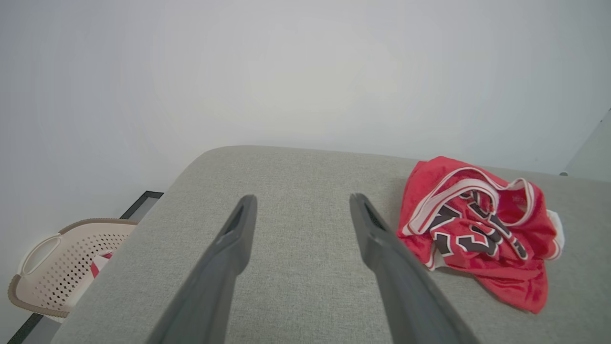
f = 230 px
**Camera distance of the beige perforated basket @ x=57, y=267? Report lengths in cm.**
54.5 centimetres.

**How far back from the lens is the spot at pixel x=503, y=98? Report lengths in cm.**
58.2 centimetres.

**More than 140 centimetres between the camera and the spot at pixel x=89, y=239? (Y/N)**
N.

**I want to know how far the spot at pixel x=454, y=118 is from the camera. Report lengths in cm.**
61.9 centimetres.

